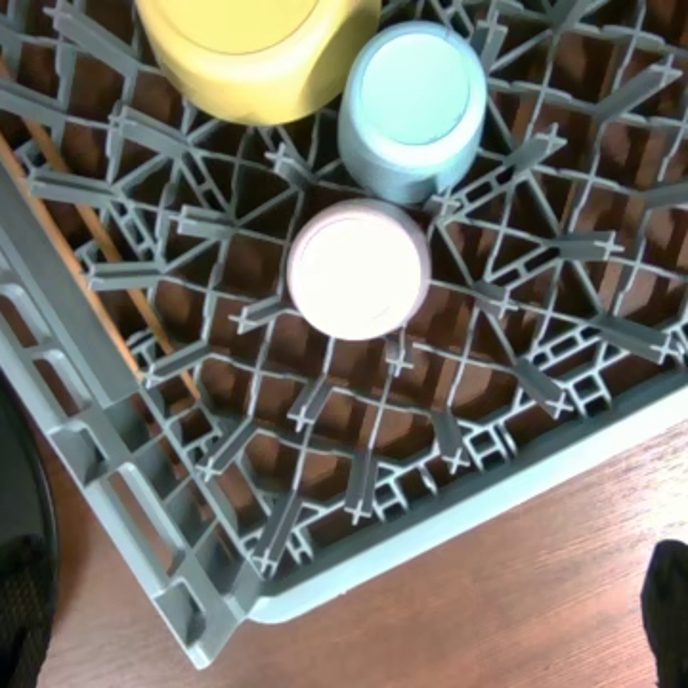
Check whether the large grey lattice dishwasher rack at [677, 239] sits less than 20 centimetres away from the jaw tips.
no
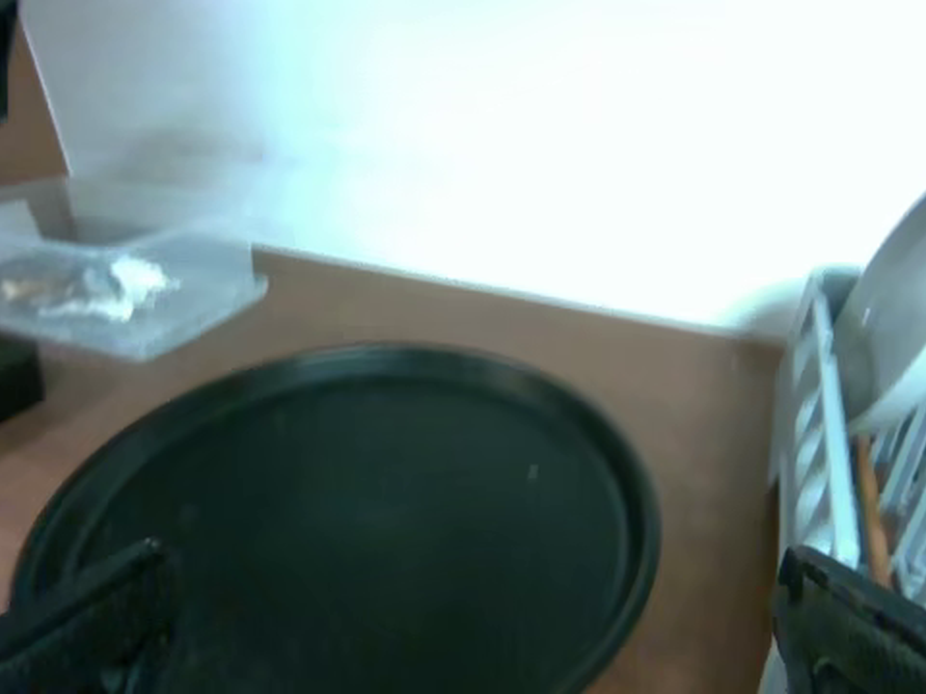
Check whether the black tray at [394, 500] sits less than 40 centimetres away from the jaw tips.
yes
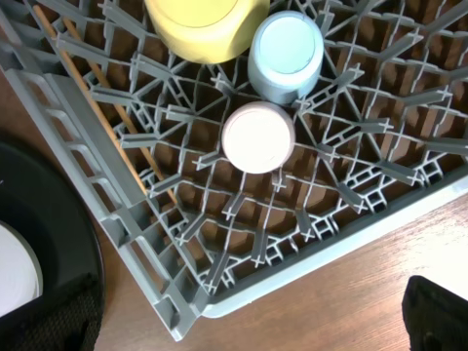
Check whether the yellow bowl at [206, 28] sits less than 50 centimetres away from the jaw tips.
yes
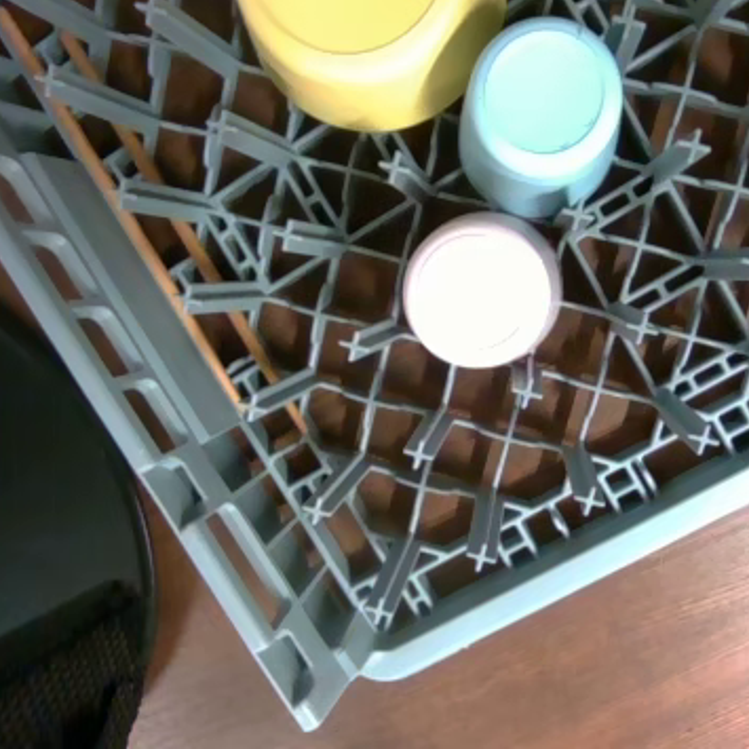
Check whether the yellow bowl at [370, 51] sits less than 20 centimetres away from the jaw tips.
no
